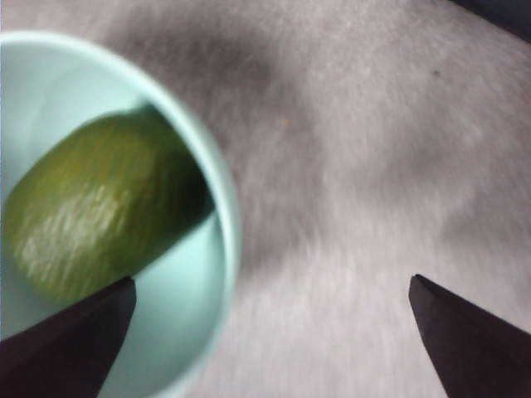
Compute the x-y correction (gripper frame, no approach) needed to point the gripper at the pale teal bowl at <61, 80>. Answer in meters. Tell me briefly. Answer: You'd move 0.070 meters to the left and 0.063 meters up.
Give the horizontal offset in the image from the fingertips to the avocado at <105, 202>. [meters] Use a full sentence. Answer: Lining my fingers up with the avocado at <105, 202> takes a sideways move of 0.050 meters to the left.
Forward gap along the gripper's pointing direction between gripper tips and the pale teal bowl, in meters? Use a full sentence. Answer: Measured along the approach axis, the fingertips are short of the pale teal bowl by 0.024 meters.
